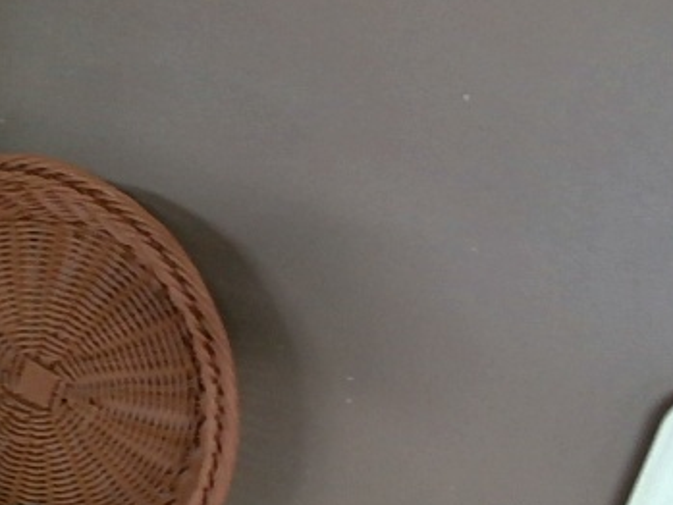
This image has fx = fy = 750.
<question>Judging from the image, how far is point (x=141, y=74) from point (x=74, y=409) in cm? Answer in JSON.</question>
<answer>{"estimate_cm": 21.9}</answer>
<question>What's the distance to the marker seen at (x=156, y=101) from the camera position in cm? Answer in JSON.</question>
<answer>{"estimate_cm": null}</answer>
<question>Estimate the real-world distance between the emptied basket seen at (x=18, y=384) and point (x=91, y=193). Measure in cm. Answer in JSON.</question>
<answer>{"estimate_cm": 14.8}</answer>
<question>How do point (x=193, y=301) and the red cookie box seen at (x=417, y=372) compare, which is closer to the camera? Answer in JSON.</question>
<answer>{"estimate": null}</answer>
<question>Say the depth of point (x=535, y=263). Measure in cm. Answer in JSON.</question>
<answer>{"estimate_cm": 44.1}</answer>
